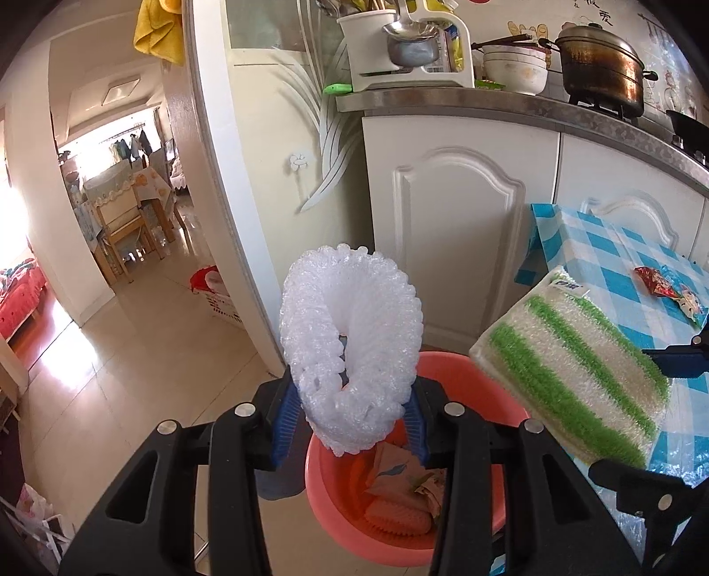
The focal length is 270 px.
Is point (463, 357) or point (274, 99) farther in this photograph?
point (274, 99)

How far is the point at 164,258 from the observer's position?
190.3cm

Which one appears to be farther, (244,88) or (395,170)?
(395,170)

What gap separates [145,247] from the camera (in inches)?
76.66

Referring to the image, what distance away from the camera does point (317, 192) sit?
571 millimetres

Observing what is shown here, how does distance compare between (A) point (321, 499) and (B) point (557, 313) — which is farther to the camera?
(A) point (321, 499)

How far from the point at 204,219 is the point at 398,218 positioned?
0.429m

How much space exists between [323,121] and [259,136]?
0.173 meters

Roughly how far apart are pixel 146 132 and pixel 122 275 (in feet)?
8.292

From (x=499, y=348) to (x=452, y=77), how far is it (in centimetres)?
47.9

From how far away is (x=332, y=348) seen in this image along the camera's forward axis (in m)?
0.093

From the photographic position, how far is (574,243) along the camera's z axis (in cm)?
28.0

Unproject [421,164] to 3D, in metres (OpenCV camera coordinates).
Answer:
(0.143, -0.253, 0.495)

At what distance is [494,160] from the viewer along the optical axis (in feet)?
1.355

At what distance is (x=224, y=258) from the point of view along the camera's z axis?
1.707ft

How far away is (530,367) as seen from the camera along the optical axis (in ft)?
0.327

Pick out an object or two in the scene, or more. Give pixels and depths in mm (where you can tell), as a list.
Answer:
- white foam net sleeve (350, 350)
- red plastic basin (469, 376): 269 mm
- doorway (111, 221)

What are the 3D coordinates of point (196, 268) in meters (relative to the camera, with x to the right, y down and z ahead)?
(-1.069, -0.142, 1.662)
